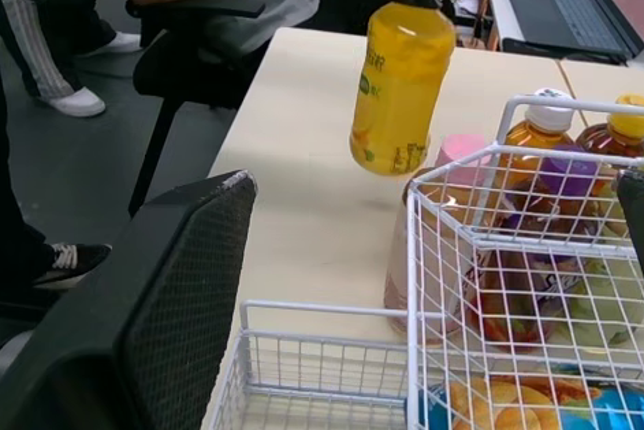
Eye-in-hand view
What gripper opening do I need for the yellow-capped bottle at (410, 45)?
Roughly 5.9 cm.
Could you estimate how far the yellow-capped bottle at (410, 45) is from the camera?
Looks like 36.6 cm.
In the real world, how long is the yellow-capped bottle at (410, 45)?
About 13.3 cm.
